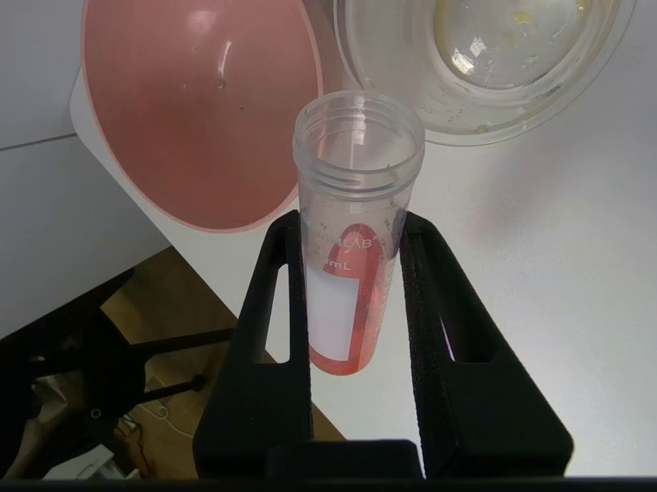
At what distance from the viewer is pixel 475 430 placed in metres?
0.068

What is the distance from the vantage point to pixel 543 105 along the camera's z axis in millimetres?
130

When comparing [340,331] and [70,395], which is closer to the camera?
[340,331]

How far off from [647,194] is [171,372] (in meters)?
1.930

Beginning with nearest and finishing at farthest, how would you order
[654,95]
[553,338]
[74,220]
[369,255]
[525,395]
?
[525,395], [369,255], [654,95], [553,338], [74,220]

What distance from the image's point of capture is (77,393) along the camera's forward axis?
96.9cm

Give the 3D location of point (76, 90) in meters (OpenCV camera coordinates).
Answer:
(-0.206, -0.128, 0.352)

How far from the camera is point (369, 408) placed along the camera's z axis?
1.147ft

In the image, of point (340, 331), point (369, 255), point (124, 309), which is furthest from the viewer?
point (124, 309)

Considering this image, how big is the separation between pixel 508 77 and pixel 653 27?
0.058 metres

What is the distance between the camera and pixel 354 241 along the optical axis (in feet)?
0.363

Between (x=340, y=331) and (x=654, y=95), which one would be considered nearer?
(x=340, y=331)

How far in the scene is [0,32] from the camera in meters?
0.266

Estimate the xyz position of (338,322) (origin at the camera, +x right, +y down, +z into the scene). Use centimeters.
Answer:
(0.3, 2.3, 13.6)

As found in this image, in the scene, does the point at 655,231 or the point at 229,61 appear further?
the point at 229,61

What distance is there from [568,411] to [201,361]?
163.2cm

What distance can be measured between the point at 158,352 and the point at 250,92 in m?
0.948

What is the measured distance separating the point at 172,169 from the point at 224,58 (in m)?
0.076

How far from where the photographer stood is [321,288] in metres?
0.127

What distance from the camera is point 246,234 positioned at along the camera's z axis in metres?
0.339

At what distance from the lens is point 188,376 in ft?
5.944

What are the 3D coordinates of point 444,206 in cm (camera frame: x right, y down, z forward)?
(6.8, -2.4, 26.1)

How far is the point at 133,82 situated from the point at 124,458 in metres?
2.581
